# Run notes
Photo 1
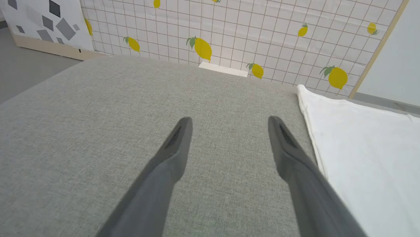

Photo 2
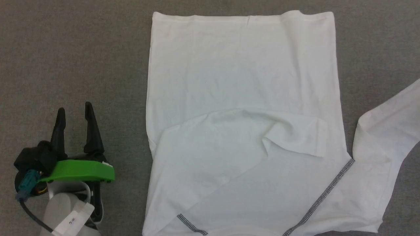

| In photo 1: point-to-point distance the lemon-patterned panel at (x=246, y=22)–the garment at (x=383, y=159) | 69 cm. |
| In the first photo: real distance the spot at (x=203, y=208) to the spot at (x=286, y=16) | 76 cm. |
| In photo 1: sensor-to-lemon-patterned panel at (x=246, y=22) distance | 74 cm. |
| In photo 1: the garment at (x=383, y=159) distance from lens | 21 cm. |
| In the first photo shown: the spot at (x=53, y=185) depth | 17 cm. |
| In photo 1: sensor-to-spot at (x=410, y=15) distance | 68 cm. |
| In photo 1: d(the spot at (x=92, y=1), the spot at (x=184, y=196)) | 104 cm. |
